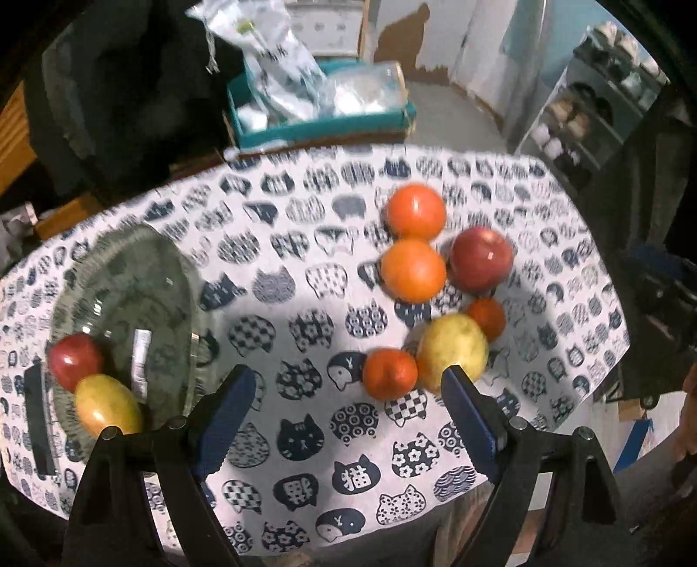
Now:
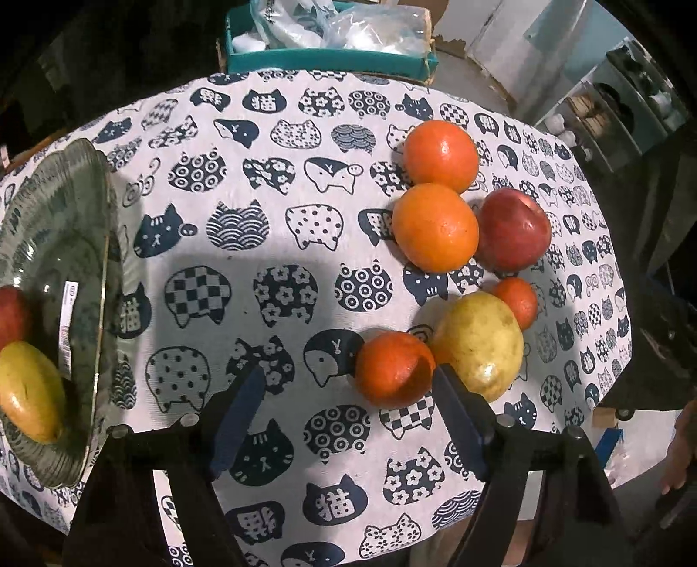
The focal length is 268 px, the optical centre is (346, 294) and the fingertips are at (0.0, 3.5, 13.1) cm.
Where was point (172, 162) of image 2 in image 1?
[218, 240]
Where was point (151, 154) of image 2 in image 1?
[199, 234]
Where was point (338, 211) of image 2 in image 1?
[342, 267]
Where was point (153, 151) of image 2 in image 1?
[200, 231]
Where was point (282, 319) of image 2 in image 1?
[310, 347]
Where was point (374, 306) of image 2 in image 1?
[374, 333]
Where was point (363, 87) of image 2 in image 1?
[351, 159]
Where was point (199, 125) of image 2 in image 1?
[232, 210]
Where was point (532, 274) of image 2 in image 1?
[508, 291]
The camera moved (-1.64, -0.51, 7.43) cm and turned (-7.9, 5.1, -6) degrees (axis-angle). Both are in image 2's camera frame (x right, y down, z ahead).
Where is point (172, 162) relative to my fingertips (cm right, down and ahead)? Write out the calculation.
Same point in image 1: (218, 240)
Lens distortion: too large to triangulate
Depth ≈ 14.0 cm
Right of the camera ≈ -12.1 cm
Down from the camera ≈ -9.2 cm
Offset = (right, down, depth) - fingertips = (-12.1, -9.2, 14.0) - (0.0, 3.5, 13.1) = (-12.1, -12.7, 0.9) cm
Would closing now pinch that exact spot? no
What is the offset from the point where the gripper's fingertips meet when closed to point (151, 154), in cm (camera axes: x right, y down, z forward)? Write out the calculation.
Same point in image 1: (199, 234)
Lens distortion: too large to triangulate
Depth ≈ 13.7 cm
Right of the camera ≈ -14.3 cm
Down from the camera ≈ -10.2 cm
Offset = (right, down, depth) - fingertips = (-14.3, -10.2, 13.7) - (0.0, 3.5, 13.1) = (-14.3, -13.7, 0.6) cm
Would closing now pinch that exact spot? no
